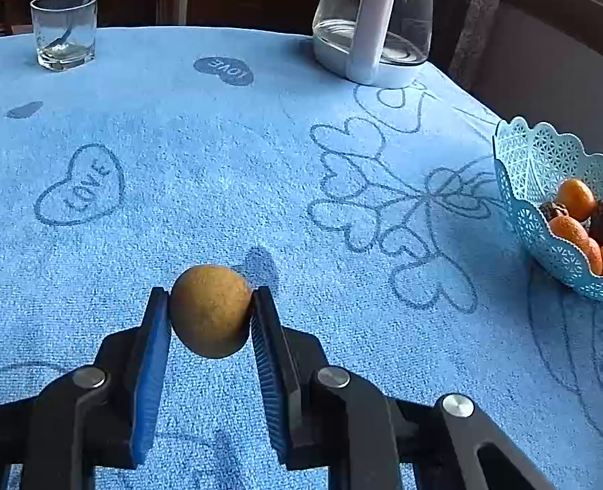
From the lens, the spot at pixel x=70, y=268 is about 7.8 inches away.
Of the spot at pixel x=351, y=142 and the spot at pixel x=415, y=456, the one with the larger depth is the spot at pixel x=351, y=142.
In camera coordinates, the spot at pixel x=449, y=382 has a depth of 8.0 inches.
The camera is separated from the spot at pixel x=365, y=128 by 14.6 inches.
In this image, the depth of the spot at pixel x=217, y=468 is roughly 5.9 inches.
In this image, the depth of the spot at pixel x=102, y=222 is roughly 8.9 inches.
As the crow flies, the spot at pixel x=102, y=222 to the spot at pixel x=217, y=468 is 6.2 inches.
